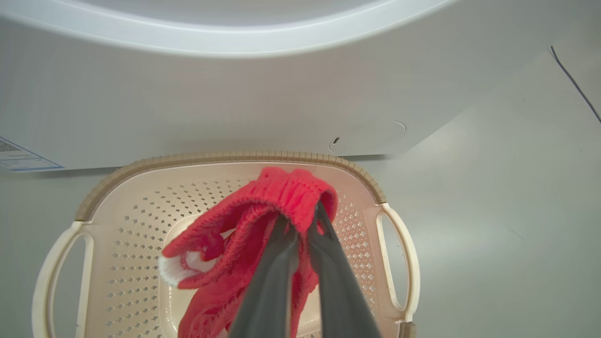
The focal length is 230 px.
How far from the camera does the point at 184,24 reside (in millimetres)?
136

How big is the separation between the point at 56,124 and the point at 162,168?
0.087m

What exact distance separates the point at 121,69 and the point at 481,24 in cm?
25.4

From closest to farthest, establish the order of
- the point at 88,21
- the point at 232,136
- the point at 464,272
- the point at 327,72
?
the point at 88,21 < the point at 327,72 < the point at 232,136 < the point at 464,272

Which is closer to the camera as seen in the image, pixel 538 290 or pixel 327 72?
pixel 327 72

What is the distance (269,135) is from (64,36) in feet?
0.598

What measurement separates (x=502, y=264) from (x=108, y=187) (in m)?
0.616

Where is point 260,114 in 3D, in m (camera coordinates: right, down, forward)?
(-0.040, -0.050, 0.222)

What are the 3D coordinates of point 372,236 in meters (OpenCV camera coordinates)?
(0.064, 0.065, 0.206)

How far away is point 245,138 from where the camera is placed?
0.854ft

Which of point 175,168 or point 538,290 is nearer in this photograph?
point 175,168

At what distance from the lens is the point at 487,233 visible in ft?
1.434

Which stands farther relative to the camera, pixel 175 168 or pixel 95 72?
pixel 175 168

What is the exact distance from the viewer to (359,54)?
0.555 feet

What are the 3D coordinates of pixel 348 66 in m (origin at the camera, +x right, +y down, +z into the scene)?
(0.037, -0.079, 0.180)

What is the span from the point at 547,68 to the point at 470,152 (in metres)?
0.689

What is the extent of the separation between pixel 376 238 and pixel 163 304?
25.7cm

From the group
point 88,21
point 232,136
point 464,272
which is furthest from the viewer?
point 464,272

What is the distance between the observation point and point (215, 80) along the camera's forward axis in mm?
166

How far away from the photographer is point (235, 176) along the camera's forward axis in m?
0.233

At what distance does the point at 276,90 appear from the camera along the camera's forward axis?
19.2 cm

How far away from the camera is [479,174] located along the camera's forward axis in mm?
492

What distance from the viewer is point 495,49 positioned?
0.191 metres
